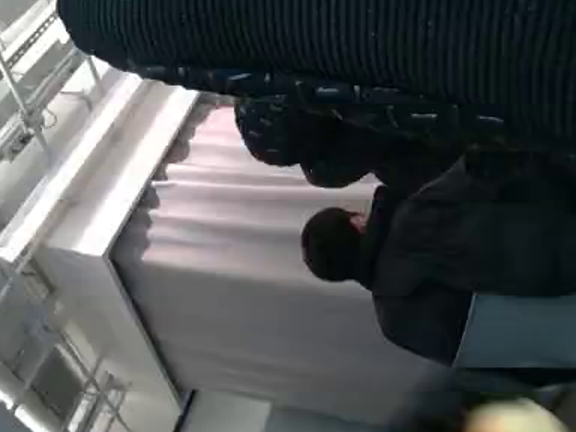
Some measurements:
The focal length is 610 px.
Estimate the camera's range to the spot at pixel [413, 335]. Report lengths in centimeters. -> 109.8 centimeters
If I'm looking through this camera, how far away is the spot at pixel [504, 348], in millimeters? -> 1052 millimeters
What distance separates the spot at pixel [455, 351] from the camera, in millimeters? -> 1055 millimeters
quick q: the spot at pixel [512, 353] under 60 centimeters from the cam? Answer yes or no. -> No
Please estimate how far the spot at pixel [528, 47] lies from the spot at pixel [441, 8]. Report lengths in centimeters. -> 1.1 centimeters
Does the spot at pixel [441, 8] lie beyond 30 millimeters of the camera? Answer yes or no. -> Yes
